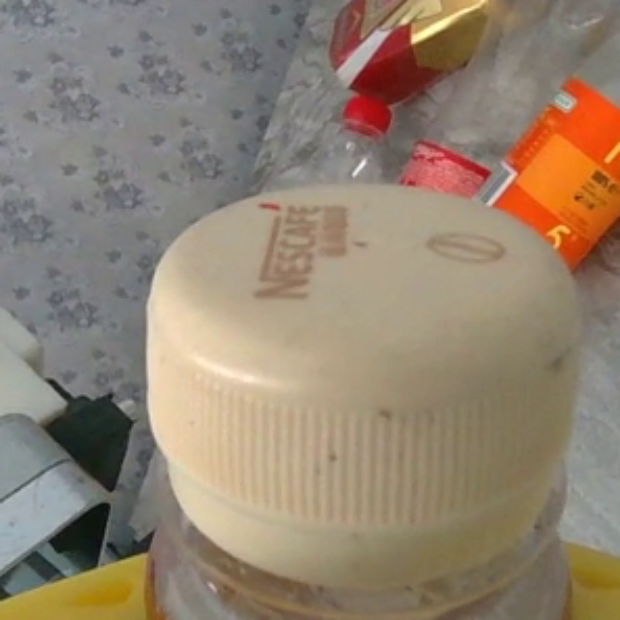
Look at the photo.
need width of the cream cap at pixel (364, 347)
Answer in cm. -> I'd say 3 cm.
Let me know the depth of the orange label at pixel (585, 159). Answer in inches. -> About 14 in.
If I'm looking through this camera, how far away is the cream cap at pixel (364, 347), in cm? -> That's 5 cm.
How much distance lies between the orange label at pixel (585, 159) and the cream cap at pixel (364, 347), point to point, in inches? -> Straight line: 12 in.
